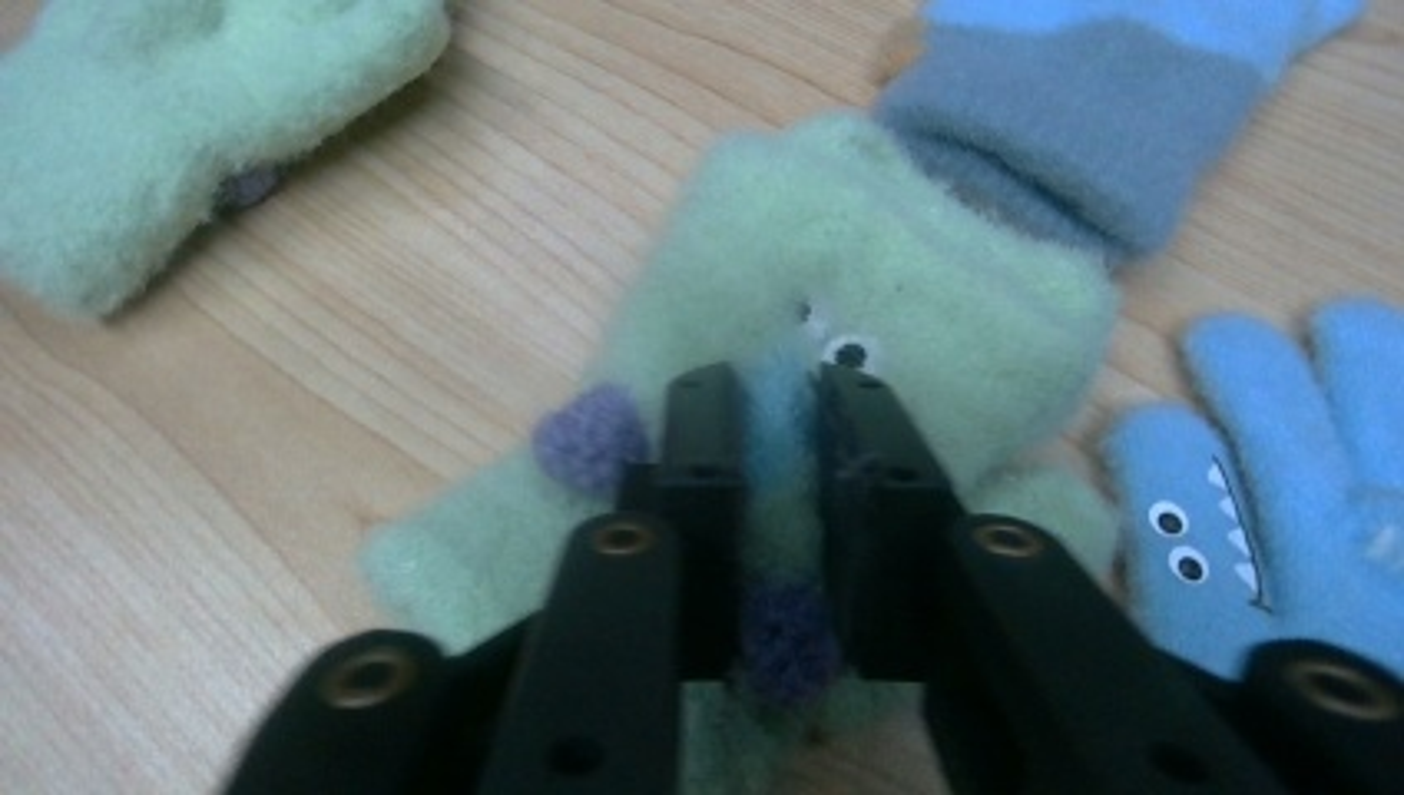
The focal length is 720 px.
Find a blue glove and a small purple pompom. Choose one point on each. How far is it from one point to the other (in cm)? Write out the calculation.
Blue glove: at (1266, 511), depth ≈ 10.7 cm
Small purple pompom: at (587, 438), depth ≈ 8.9 cm
Difference in the image plane ≈ 10.0 cm
Depth difference = 10.7 - 8.9 = 1.8 cm
Total distance = sqrt(difference in the image plane^2 + depth difference^2) = sqrt(10.0^2 + 1.8^2) = 10.2 cm
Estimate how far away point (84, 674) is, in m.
0.104
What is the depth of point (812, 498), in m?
0.090
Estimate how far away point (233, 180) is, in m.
0.129
